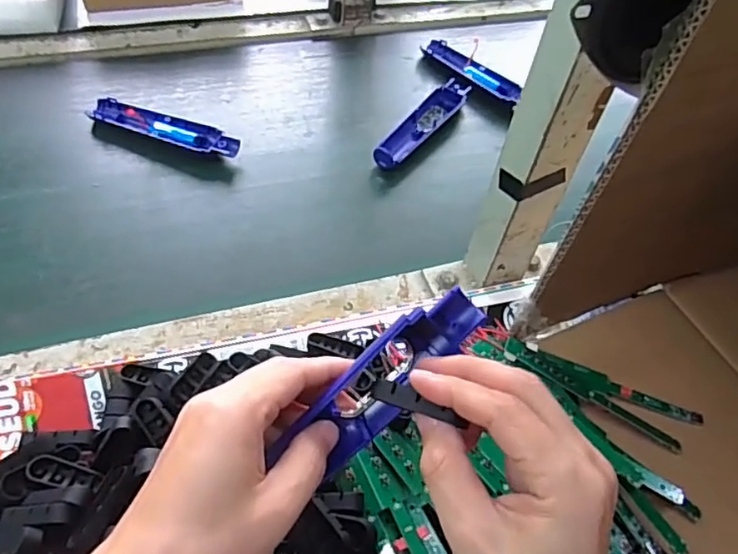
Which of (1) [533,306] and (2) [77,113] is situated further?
(2) [77,113]

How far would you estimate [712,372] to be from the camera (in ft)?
1.688

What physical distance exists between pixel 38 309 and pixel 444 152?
1.459ft

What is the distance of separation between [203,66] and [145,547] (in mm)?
629

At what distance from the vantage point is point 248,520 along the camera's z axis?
250mm

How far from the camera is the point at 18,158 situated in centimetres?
59.5

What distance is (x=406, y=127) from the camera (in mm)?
669

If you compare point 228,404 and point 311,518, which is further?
point 311,518

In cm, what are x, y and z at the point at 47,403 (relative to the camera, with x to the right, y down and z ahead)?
(-22.8, 8.9, 42.1)

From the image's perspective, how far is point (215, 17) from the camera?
77.8 centimetres

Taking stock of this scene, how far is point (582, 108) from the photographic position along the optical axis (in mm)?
381

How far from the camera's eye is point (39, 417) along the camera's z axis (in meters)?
0.415

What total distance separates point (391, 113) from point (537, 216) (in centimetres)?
30.1

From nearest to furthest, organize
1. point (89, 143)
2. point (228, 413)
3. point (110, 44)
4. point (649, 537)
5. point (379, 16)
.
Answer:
1. point (228, 413)
2. point (649, 537)
3. point (89, 143)
4. point (110, 44)
5. point (379, 16)

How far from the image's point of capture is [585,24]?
27.1 cm

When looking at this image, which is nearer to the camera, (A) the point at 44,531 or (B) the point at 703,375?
(A) the point at 44,531

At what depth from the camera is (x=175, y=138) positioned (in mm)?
618

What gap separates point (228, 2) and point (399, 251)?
0.467 m

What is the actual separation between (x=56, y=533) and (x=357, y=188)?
0.406 m

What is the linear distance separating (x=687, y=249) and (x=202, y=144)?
479mm

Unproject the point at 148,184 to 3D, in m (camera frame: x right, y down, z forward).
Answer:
(-0.223, -0.094, 0.593)

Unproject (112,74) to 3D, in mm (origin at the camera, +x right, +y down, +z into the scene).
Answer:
(-310, -245, 703)

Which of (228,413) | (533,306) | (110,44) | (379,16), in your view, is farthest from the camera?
(379,16)
